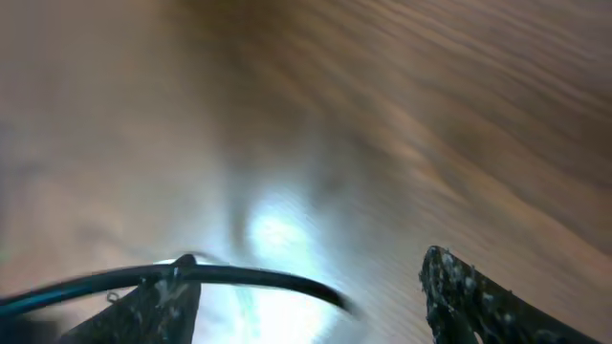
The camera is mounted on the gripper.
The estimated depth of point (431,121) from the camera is 7.6 in.
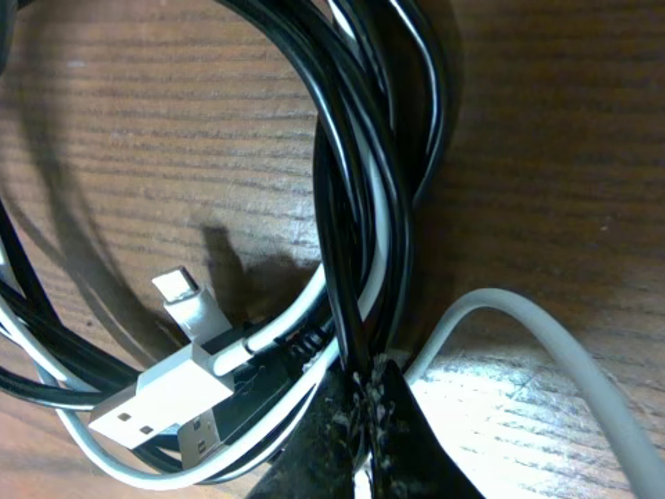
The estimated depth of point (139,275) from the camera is 4.8 in.
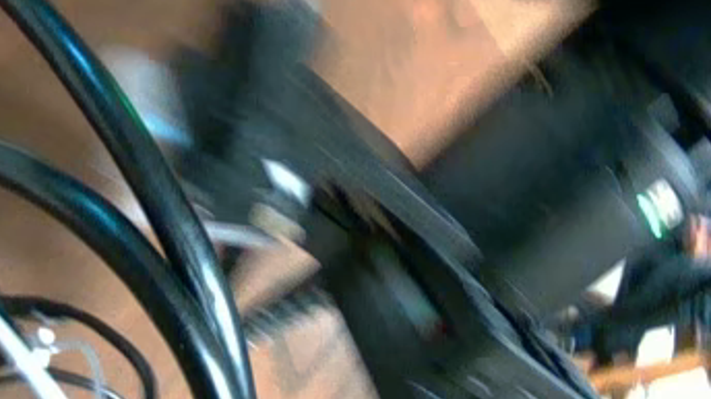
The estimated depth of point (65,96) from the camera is 12.2 in.
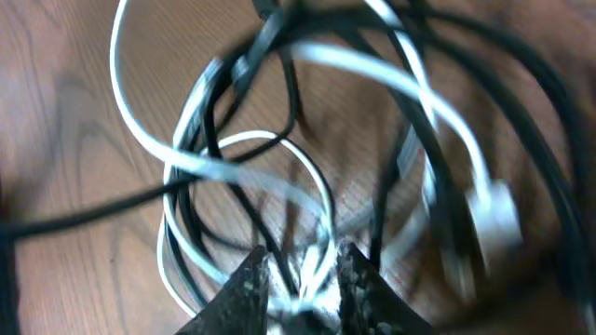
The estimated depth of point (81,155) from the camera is 10.8 in.
